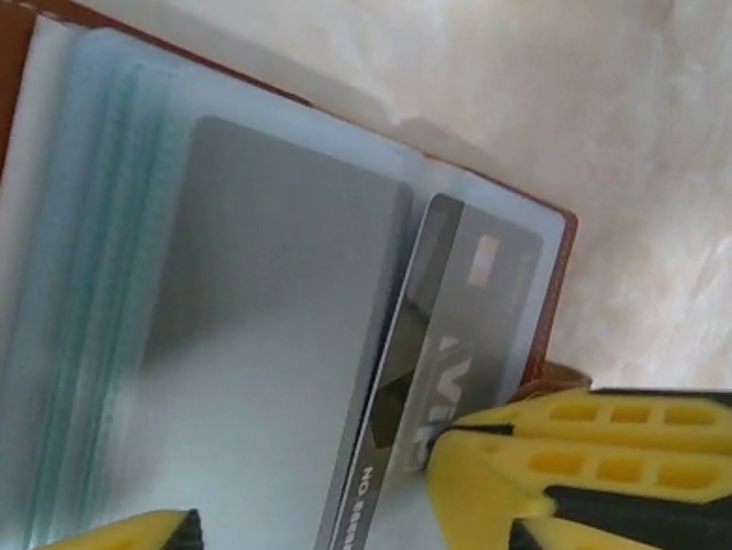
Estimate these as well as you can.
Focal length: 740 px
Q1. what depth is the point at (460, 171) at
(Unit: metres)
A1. 0.152 meters

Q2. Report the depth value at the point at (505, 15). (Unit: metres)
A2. 0.169 meters

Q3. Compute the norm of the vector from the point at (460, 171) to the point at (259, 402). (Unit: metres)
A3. 0.065 meters

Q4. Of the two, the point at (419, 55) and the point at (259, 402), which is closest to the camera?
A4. The point at (259, 402)

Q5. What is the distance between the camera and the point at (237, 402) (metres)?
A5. 0.116 meters

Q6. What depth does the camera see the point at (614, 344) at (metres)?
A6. 0.245 meters

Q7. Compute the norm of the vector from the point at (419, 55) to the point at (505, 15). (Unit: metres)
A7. 0.031 meters

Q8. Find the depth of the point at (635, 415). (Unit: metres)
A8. 0.162 meters

